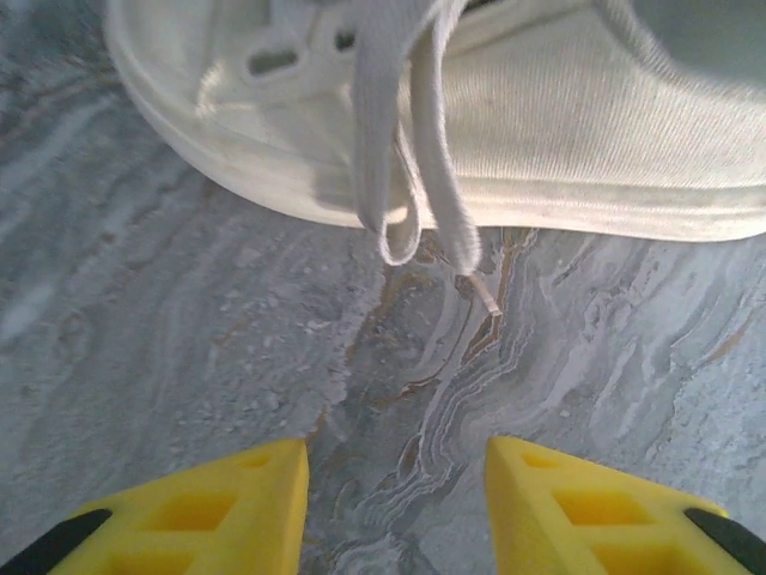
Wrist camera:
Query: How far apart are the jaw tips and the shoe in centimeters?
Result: 7.6 centimeters.
